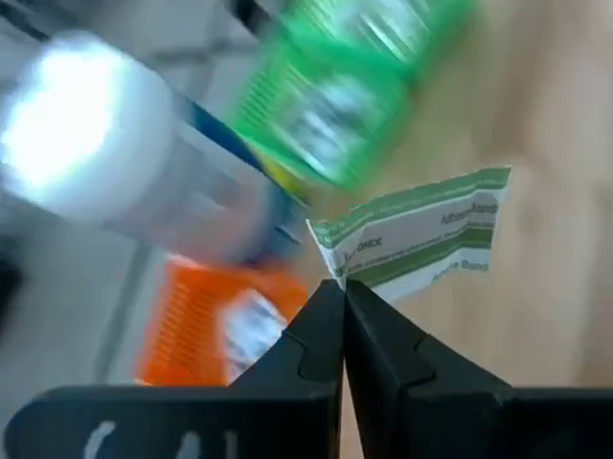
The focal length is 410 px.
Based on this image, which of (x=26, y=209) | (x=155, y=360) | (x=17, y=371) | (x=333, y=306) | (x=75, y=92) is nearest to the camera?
(x=333, y=306)

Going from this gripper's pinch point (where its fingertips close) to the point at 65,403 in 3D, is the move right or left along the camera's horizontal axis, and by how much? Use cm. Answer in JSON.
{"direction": "left", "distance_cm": 3.1}

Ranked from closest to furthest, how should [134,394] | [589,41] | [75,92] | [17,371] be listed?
[134,394] < [75,92] < [589,41] < [17,371]

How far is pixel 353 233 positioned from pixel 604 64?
0.976 ft

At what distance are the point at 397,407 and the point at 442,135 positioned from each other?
313 millimetres

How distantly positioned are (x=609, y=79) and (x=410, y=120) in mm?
144

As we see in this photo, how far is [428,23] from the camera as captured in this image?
31.7 centimetres

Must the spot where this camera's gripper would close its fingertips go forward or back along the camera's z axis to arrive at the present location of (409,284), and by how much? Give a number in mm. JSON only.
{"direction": "forward", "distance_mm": 18}

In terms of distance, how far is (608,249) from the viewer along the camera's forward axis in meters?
0.257

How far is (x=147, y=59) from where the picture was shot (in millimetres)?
2408

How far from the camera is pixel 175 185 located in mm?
249

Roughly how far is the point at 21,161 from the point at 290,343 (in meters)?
0.251

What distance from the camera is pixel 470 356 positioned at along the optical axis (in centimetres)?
28.0

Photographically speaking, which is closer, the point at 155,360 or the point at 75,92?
the point at 75,92

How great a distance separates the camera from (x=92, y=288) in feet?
6.598

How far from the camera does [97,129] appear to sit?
216 millimetres

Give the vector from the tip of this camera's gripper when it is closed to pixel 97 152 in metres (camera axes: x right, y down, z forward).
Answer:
(-0.120, -0.060, 0.106)

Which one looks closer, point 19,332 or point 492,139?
point 492,139

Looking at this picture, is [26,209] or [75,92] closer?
[75,92]

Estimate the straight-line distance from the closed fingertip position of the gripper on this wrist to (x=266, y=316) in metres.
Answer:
0.266

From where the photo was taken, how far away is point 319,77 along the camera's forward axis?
416 mm

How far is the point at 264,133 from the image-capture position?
1.407 ft

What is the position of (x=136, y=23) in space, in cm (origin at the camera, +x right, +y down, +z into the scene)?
(-108.1, -130.9, 262.2)

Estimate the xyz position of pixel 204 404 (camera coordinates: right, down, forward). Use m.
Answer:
(-0.008, 0.014, 0.034)

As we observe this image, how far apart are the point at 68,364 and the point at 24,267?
2.810 feet

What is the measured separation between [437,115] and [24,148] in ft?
0.992

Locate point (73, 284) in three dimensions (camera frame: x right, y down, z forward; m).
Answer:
(-1.190, 0.284, 2.107)
